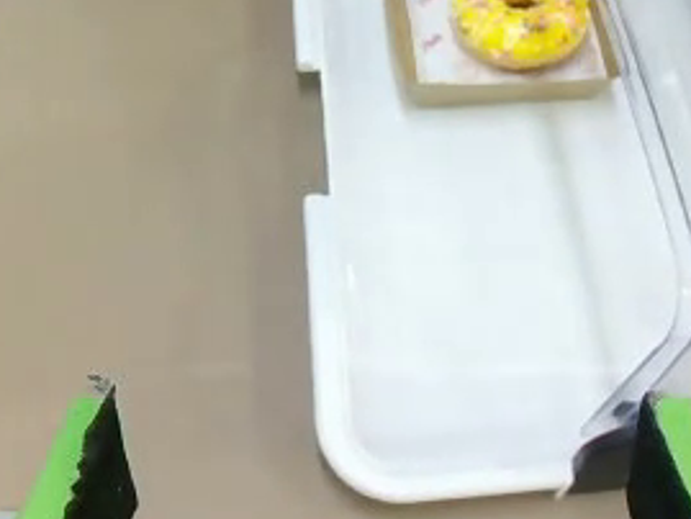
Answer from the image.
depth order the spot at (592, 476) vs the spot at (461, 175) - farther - the spot at (461, 175)
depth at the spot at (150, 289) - 53.7 centimeters
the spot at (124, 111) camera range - 59.8 centimeters
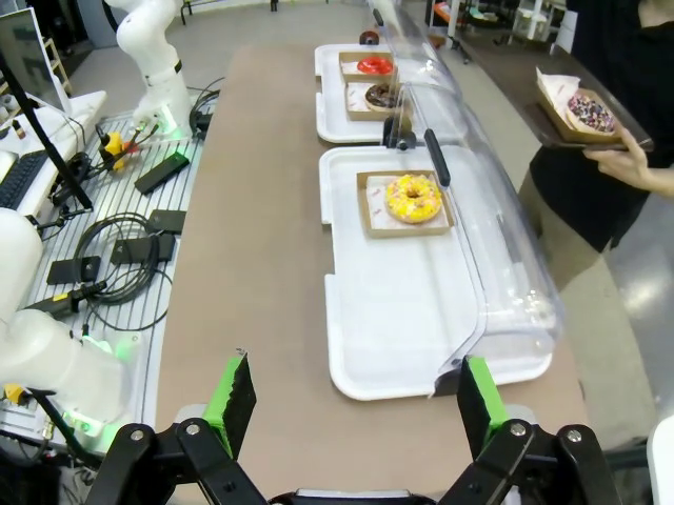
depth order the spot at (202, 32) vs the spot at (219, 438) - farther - the spot at (202, 32)
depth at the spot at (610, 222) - 61.8 centimeters
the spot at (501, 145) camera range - 213.9 centimeters
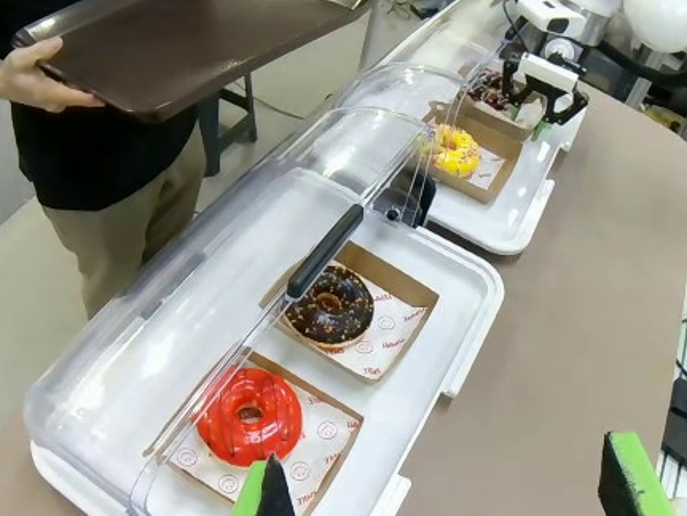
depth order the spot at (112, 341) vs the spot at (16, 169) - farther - the spot at (16, 169)
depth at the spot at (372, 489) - 48.1 centimeters
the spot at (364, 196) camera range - 45.4 centimeters
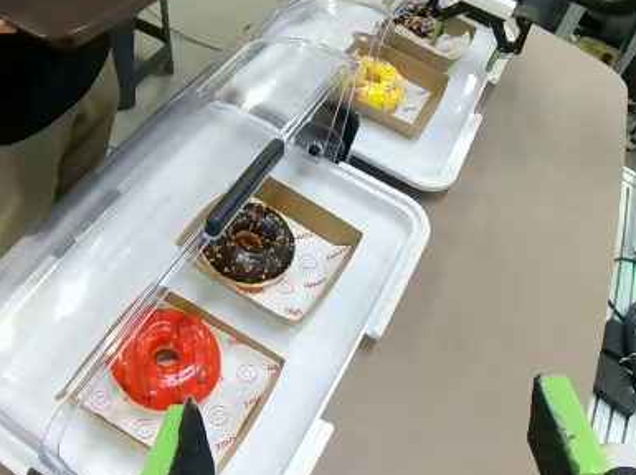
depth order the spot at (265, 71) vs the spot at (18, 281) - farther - the spot at (265, 71)
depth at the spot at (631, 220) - 99.7 centimeters
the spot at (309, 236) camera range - 61.5 centimeters
